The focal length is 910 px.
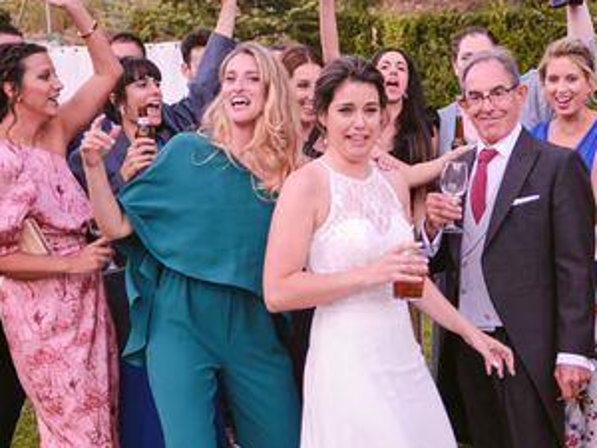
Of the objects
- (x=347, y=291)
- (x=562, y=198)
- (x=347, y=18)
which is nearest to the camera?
(x=347, y=291)

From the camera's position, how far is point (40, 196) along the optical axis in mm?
3621

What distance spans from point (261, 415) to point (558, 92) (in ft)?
6.08

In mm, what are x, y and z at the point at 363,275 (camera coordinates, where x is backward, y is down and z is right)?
(-2710, 154, 195)

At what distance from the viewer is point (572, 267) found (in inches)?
127

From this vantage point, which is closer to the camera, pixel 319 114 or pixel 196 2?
pixel 319 114

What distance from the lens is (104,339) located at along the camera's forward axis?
3749 mm

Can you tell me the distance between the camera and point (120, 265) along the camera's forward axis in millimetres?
3925

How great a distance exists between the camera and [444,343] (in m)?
3.91

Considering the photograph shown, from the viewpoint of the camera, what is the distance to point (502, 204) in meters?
3.30

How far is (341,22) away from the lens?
17.3m

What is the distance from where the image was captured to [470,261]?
137 inches

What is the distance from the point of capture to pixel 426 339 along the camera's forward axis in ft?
23.4

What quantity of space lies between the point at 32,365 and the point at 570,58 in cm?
252

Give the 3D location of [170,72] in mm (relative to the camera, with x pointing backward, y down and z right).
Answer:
(-16533, -2708, -2271)

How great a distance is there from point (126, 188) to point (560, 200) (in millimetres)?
1567

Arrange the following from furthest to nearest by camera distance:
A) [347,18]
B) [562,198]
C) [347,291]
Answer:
[347,18] > [562,198] > [347,291]

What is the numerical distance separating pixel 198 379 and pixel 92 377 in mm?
591

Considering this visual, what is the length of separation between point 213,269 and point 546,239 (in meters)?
1.21

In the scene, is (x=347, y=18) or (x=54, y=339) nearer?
(x=54, y=339)

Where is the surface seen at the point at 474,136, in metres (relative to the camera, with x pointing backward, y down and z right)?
(-4.29, -0.42, 0.84)

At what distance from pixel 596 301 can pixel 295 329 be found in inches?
52.7

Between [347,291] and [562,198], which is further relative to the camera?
[562,198]
